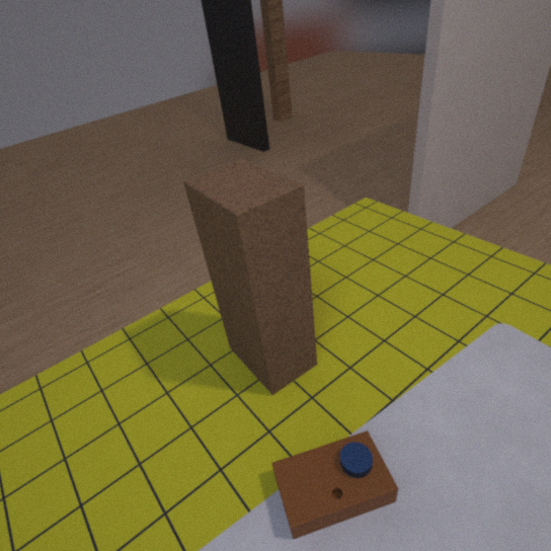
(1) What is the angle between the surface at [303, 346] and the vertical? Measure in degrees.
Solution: 0
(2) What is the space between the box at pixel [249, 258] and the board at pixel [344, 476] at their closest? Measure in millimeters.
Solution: 62
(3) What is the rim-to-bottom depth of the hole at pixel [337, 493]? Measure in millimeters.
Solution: 6
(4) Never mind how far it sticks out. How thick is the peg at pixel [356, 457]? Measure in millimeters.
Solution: 20
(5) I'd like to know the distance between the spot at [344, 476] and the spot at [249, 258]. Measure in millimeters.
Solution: 146
